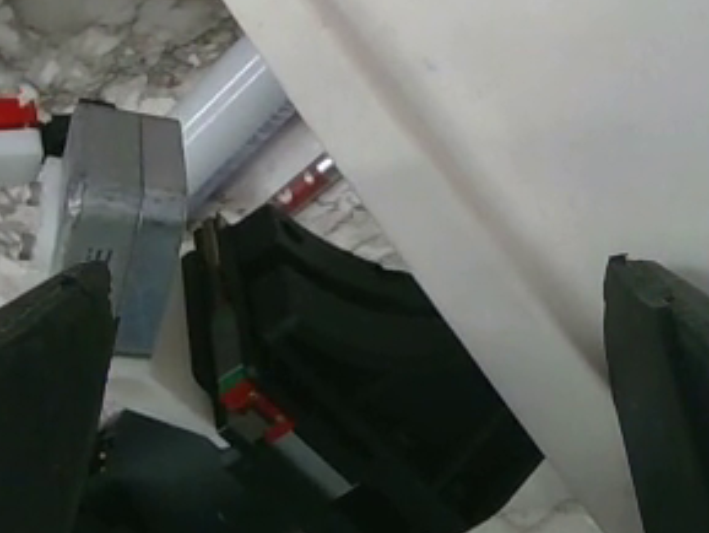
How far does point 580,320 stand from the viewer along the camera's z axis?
0.500 ft

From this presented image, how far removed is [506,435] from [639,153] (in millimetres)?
142

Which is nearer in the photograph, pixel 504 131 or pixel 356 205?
pixel 504 131

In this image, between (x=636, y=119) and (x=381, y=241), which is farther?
(x=381, y=241)

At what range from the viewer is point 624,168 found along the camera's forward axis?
15.2cm

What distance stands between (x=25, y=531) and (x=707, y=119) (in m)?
0.111

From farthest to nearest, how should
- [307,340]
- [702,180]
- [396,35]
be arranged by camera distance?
[307,340] → [396,35] → [702,180]

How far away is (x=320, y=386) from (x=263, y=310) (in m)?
0.023

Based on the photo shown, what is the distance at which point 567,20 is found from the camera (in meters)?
0.157

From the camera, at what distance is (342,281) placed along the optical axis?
254mm

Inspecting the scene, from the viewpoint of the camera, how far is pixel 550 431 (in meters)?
0.149

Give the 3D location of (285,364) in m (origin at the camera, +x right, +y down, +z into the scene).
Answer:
(-0.016, 0.022, 0.230)

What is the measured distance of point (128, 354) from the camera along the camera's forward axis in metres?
0.203

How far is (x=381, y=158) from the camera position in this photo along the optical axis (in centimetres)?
16.6

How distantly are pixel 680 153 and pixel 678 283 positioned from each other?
0.028 m

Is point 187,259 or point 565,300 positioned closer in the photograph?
point 565,300

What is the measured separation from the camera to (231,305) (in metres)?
0.237

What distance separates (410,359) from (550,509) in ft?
0.625

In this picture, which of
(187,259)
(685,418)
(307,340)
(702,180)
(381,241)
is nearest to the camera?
(685,418)

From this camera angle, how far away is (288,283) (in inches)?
9.23

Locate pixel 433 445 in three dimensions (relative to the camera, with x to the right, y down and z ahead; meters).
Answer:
(0.022, 0.048, 0.269)

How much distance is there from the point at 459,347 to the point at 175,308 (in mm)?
75

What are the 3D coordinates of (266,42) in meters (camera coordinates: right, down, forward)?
(-0.017, -0.042, 0.180)
